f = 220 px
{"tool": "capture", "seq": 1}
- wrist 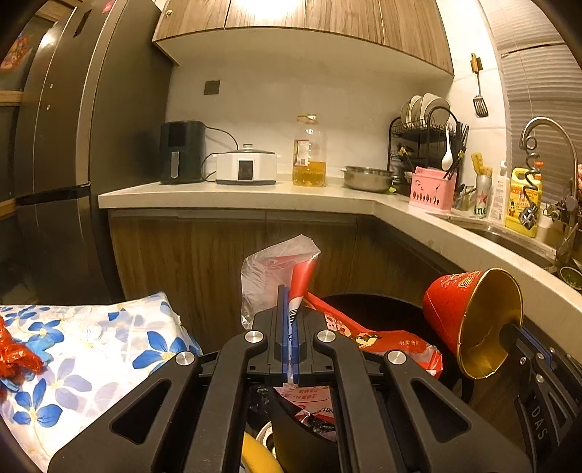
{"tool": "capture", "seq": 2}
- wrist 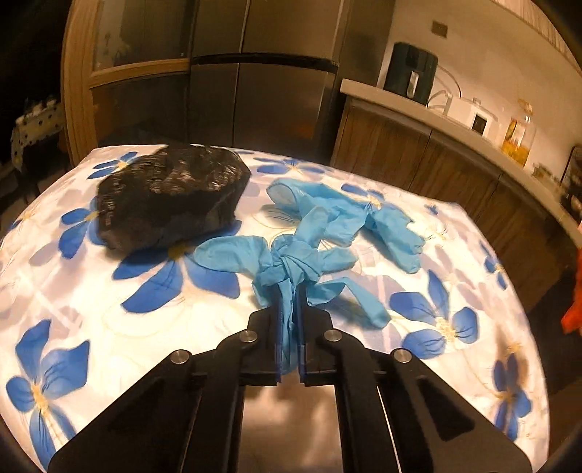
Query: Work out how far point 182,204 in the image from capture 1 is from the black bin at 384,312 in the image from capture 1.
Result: approximately 62.0 cm
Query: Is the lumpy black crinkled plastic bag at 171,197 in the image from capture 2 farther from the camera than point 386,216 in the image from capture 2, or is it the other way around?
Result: point 386,216 in the image from capture 2
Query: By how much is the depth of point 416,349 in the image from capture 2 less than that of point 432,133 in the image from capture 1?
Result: 68.6 cm
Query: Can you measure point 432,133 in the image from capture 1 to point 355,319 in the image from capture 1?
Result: approximately 97.3 cm
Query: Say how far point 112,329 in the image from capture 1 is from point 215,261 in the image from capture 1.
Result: approximately 46.9 cm
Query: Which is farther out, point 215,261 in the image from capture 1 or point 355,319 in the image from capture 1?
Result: point 215,261 in the image from capture 1
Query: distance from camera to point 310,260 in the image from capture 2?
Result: approximately 12.7 cm
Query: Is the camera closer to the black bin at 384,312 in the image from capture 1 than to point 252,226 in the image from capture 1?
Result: yes
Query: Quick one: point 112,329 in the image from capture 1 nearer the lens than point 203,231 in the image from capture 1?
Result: yes
